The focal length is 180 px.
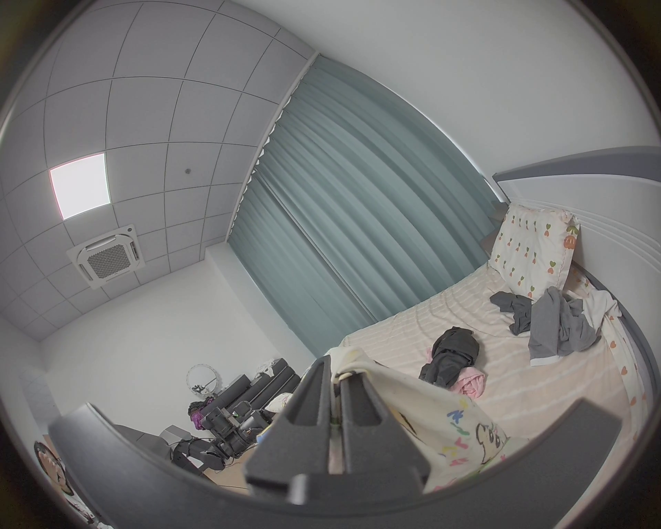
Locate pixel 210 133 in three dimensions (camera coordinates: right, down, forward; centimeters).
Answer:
(-124.5, -136.6, 137.2)

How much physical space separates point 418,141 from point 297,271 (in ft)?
6.70

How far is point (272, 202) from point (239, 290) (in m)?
1.68

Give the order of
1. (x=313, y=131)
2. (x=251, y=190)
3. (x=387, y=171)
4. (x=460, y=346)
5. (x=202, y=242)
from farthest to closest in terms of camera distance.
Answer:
(x=202, y=242), (x=251, y=190), (x=313, y=131), (x=387, y=171), (x=460, y=346)

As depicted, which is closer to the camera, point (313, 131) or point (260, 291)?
point (313, 131)

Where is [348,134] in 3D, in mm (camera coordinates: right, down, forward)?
(178, -1232, 1454)

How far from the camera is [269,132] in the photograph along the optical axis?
6.093 ft

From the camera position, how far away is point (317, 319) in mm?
2550

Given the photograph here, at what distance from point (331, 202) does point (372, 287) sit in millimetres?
1007

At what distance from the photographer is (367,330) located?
1.69m

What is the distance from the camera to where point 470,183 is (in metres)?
1.11

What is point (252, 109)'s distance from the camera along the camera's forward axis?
4.754ft

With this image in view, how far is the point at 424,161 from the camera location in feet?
4.05

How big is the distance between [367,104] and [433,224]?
1240 mm

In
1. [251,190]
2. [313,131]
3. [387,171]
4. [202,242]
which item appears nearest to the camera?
[387,171]

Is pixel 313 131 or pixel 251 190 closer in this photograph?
pixel 313 131

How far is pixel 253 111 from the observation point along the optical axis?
1483mm

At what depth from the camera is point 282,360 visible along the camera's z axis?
269.9cm

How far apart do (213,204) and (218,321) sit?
1.93 metres

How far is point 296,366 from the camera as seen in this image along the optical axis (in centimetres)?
274.3

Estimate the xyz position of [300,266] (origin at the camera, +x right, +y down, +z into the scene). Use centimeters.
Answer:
(-40.0, 2.8, 236.2)

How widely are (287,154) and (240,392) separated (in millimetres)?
3237

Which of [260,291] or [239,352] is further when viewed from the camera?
[260,291]
